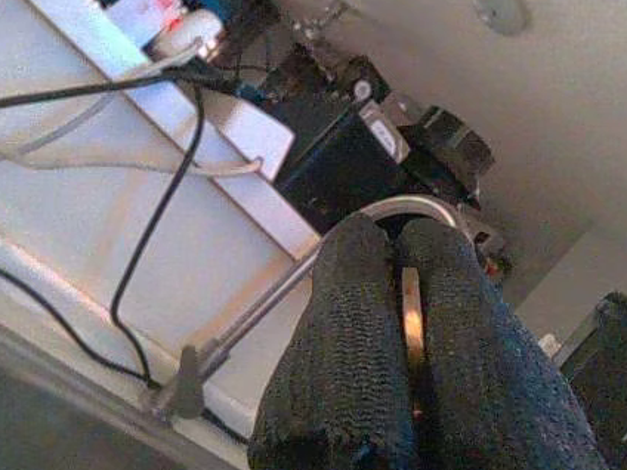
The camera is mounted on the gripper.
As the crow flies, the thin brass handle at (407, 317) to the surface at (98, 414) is 20 in.
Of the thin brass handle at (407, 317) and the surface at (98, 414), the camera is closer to the thin brass handle at (407, 317).
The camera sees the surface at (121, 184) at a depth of 22 in.
